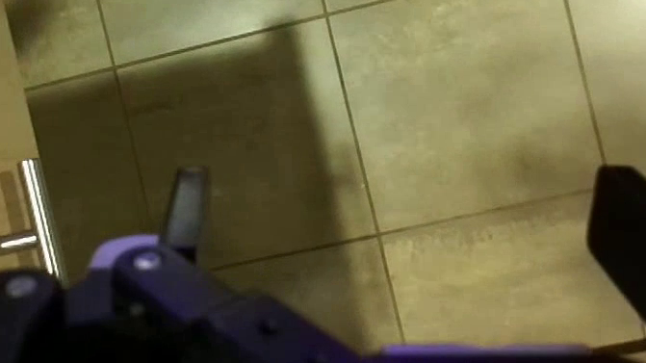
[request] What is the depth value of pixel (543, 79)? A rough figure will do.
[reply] 109 centimeters
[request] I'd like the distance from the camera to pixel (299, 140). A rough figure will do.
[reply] 112 centimeters
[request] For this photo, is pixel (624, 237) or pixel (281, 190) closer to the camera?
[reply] pixel (624, 237)
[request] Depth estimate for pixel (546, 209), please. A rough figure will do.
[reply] 111 centimeters
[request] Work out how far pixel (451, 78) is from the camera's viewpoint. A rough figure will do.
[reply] 109 centimeters
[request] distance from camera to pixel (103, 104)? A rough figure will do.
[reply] 112 centimeters
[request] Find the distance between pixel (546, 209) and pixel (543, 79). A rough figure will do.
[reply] 20 centimeters
